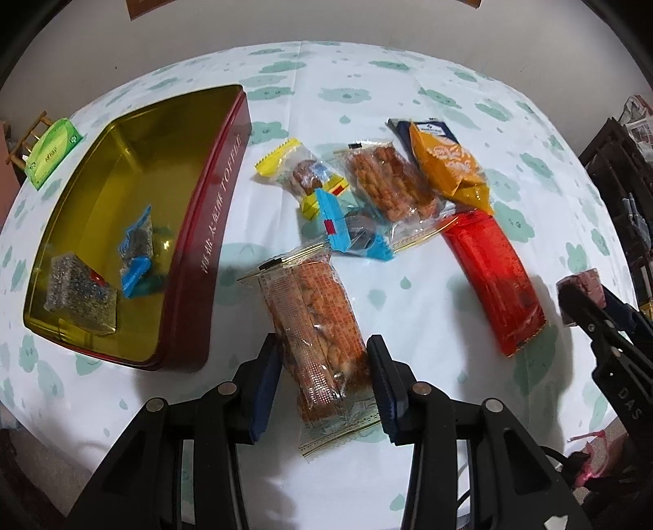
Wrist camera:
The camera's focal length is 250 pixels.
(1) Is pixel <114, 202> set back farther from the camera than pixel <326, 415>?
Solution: yes
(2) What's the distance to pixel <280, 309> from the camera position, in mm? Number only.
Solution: 113
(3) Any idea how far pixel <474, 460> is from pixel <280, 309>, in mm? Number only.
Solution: 99
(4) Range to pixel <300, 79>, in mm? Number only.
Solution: 258
